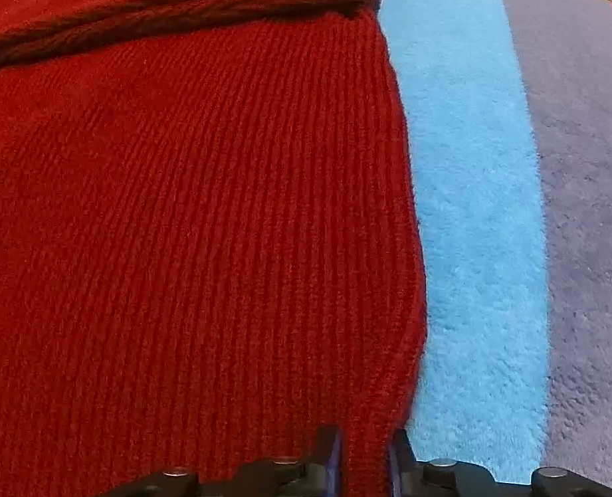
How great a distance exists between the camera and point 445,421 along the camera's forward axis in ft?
0.532

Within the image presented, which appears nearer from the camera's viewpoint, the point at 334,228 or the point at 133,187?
the point at 334,228

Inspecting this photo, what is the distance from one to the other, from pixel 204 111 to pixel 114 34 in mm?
142

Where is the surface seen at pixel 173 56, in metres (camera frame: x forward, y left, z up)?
(0.304, 0.088, 0.127)

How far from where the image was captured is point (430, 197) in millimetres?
226

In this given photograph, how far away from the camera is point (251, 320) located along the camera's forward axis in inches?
7.08

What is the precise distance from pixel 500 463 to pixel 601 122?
220 mm

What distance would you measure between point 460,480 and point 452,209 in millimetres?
156

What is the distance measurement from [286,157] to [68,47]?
0.234 meters

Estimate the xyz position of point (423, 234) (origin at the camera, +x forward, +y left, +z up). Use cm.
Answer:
(21.2, -5.1, 0.7)

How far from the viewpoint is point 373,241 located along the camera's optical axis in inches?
7.65

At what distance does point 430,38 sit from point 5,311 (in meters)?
0.305

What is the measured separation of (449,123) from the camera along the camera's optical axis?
0.850 ft

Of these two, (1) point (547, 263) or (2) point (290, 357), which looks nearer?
(2) point (290, 357)

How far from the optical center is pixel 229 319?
7.12 inches

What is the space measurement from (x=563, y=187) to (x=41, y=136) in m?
0.292

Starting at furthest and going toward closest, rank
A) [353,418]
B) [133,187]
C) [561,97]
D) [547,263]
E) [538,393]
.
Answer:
[561,97] → [133,187] → [547,263] → [538,393] → [353,418]

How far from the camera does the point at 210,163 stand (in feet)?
0.765

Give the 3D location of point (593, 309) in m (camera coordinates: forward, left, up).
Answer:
(0.183, -0.120, -0.023)

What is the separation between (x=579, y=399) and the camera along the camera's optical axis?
0.528 ft

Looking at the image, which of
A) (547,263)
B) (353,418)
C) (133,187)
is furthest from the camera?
(133,187)

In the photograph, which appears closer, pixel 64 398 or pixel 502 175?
pixel 64 398

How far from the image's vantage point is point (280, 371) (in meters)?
0.162
